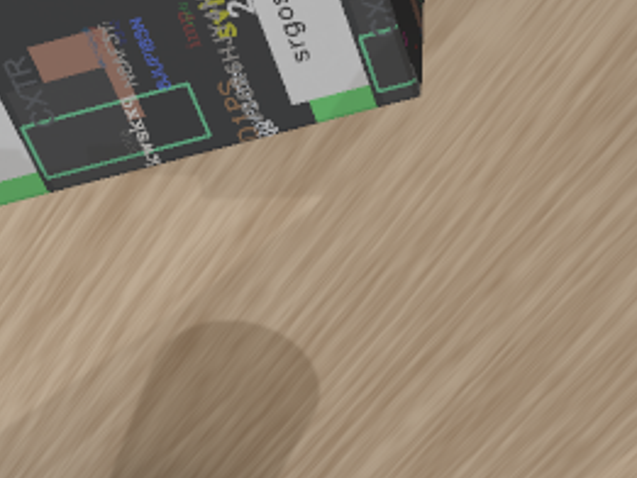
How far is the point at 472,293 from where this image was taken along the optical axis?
0.828 ft

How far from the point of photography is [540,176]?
0.779 ft

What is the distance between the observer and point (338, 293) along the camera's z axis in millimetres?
255

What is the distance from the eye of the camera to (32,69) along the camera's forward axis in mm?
182

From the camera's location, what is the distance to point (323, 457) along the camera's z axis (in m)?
0.277

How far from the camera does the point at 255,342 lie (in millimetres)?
263

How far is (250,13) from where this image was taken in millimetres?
174
